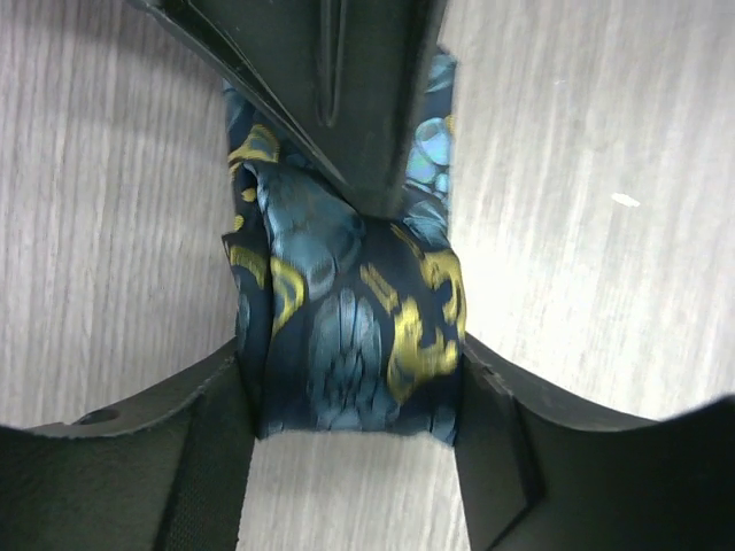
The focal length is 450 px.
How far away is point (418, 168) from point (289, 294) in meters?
0.060

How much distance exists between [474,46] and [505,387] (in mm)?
126

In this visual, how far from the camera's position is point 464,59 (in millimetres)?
161

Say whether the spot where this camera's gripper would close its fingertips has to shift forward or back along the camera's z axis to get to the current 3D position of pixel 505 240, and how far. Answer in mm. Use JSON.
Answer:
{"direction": "forward", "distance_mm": 20}

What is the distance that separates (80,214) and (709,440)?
17.3cm

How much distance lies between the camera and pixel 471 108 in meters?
0.163

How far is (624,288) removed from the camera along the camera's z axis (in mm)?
177

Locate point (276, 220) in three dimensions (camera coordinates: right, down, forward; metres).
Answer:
(-0.023, -0.014, 0.114)

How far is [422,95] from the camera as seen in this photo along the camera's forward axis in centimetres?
11.2

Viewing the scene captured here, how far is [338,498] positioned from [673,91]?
20.2cm

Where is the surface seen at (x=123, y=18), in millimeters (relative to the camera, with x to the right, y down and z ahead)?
(-81, -85, 146)

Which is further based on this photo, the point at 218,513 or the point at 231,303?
the point at 231,303

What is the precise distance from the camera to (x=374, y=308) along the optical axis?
4.45 inches

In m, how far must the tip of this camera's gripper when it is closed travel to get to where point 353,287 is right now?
0.040

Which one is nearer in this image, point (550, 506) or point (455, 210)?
point (550, 506)

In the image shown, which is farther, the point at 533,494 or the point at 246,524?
the point at 246,524

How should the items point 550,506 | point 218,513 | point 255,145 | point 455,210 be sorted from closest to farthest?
point 550,506, point 218,513, point 255,145, point 455,210

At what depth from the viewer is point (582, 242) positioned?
0.173 m

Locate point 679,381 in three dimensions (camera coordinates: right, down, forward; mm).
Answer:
(128, 43, 184)

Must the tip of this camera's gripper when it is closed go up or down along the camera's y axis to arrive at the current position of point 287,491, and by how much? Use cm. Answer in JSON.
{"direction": "down", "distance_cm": 6.2}

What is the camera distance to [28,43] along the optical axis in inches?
5.66

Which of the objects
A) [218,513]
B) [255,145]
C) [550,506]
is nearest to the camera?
[550,506]

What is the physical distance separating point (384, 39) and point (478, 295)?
0.098 m

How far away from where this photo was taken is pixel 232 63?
0.105 metres

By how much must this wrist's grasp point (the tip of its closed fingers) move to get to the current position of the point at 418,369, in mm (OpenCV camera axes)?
(16, 5, -34)

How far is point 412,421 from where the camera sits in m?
0.119

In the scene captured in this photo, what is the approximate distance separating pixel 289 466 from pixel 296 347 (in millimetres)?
79
